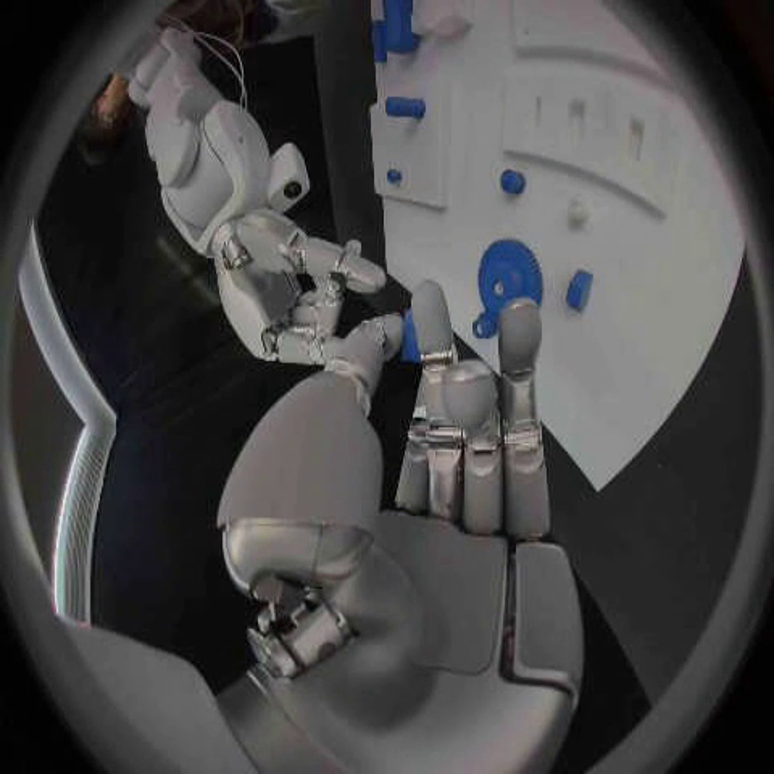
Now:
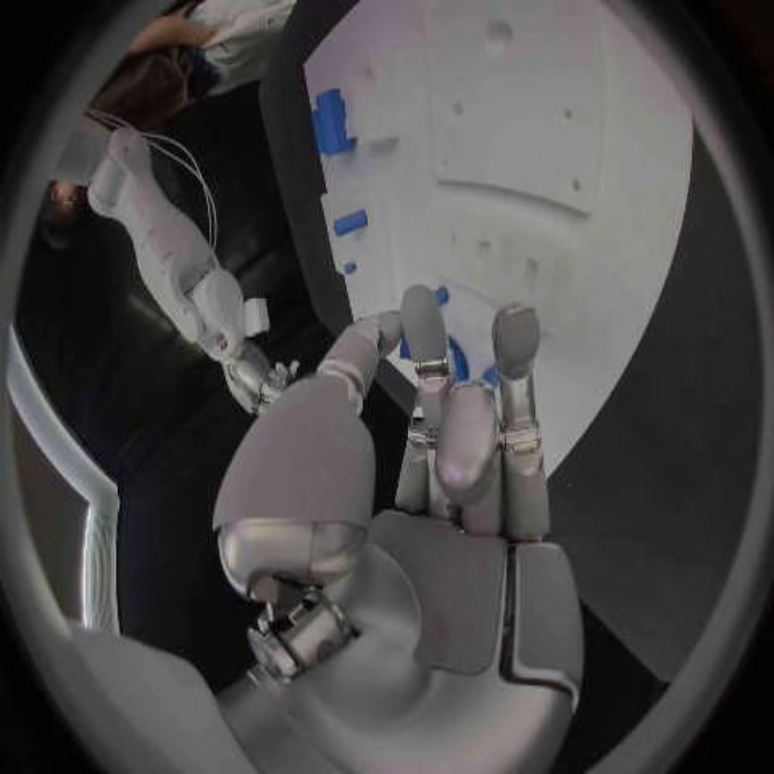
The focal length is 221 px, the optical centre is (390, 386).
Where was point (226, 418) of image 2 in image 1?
[235, 369]
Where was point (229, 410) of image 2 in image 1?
[239, 361]
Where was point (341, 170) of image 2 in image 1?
[398, 73]
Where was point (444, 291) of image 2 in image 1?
[517, 174]
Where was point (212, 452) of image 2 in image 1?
[215, 400]
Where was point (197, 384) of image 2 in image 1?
[212, 331]
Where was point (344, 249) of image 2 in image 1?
[389, 160]
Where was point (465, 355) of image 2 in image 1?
[537, 264]
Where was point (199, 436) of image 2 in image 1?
[205, 382]
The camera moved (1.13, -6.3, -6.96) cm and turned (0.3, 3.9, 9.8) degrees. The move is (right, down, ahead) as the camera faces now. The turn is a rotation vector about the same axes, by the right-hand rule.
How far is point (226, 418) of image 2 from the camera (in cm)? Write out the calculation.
In image 1: (235, 369)
Lens distortion: too large to triangulate
Depth by eye ≈ 105.7 cm
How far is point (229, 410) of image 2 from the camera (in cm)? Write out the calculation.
In image 1: (239, 361)
Lens distortion: too large to triangulate
Depth by eye ≈ 108.9 cm
